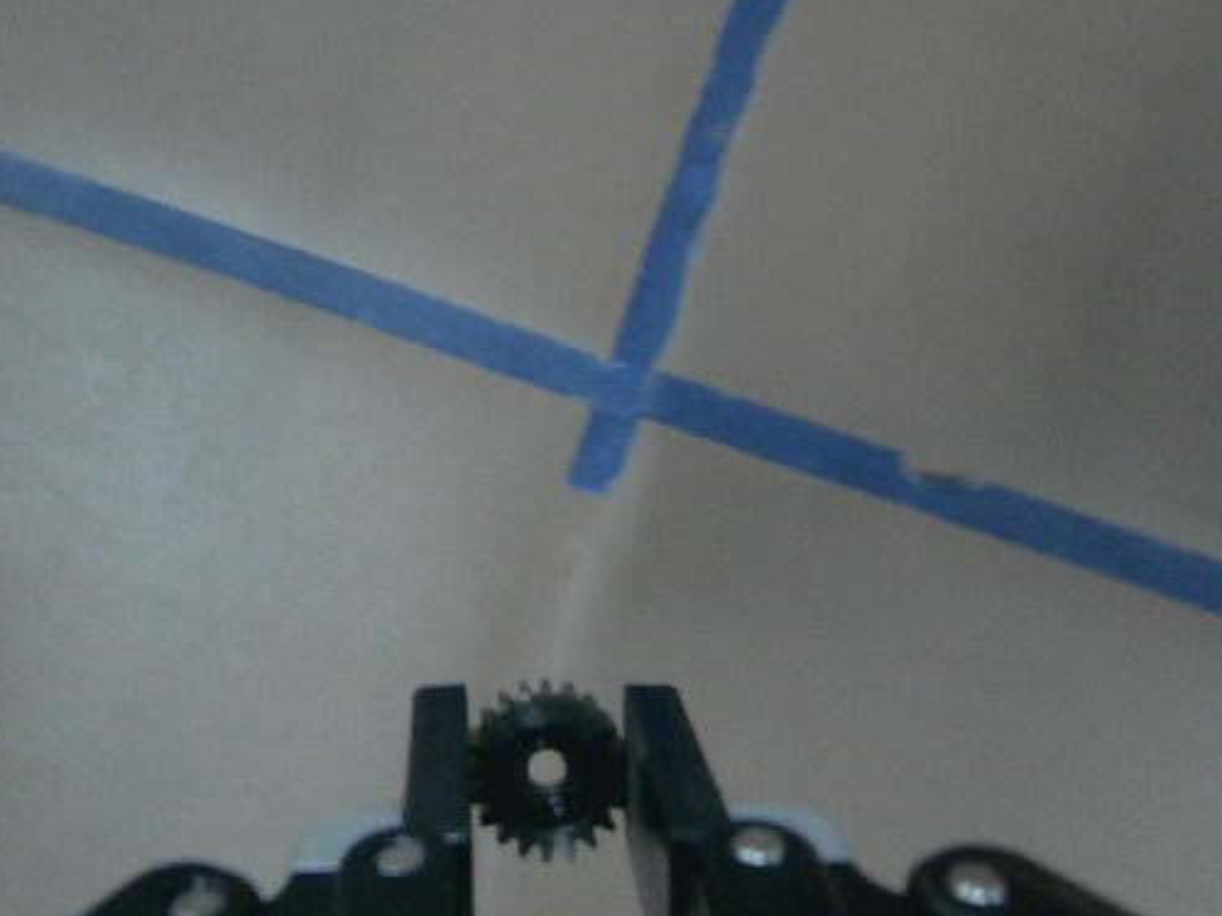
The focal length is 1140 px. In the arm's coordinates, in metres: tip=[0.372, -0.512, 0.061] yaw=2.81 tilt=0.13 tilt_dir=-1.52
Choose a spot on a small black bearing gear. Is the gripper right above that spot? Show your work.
Small black bearing gear: at (549, 799)
Where the gripper would land: (544, 752)
Offset right in the picture ~ 0.001 m
Offset up in the picture ~ -0.006 m
Picture right, in the arm's axes = (cos(yaw), sin(yaw)) = (cos(2.81), sin(2.81)) = (-0.946, 0.326)
Picture up, in the arm's axes = (-sin(yaw), cos(yaw)) = (-0.326, -0.946)
Move = offset right * picture right + offset up * picture up = 0.001 * (-0.946, 0.326) + (-0.006) * (-0.326, -0.946) = (0.001, 0.006) m
Target = tip + move = (0.372, -0.512) + (0.001, 0.006) = (0.373, -0.506) m
Length of the move = sqrt(0.001**2 + 0.006**2) = 0.006 m
Lined up (within 0.02 m)? 0.006 < 0.02, so yes
